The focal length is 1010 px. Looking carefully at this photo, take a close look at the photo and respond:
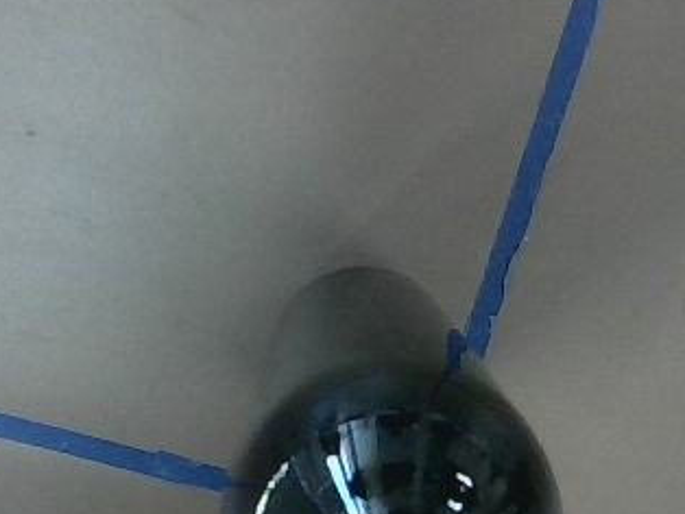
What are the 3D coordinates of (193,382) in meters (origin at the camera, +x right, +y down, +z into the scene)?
(-0.056, 0.047, 0.380)

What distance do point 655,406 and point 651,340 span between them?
0.03 m

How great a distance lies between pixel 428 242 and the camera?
0.36 m

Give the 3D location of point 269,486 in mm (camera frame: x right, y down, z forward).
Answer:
(-15, 46, 202)

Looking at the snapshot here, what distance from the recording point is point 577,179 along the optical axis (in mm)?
359

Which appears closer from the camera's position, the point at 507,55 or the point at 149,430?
the point at 507,55

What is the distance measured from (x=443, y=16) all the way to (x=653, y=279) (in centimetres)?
12.2

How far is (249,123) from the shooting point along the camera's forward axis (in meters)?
0.36

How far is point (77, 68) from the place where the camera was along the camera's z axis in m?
0.35

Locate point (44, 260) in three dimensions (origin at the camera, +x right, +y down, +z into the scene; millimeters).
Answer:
(-109, 1, 370)

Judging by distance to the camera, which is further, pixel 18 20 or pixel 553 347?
pixel 553 347

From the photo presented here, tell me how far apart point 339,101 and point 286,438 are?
0.17 m

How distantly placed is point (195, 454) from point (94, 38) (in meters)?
0.16

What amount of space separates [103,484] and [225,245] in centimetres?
10.8

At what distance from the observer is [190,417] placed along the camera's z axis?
38.3 centimetres

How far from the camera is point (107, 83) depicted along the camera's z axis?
35.5 cm

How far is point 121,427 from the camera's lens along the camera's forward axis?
38.4 centimetres

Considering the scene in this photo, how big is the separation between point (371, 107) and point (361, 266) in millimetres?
57

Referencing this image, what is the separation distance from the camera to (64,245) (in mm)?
368

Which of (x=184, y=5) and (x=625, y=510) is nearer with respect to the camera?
(x=184, y=5)

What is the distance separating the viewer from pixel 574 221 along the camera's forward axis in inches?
14.27
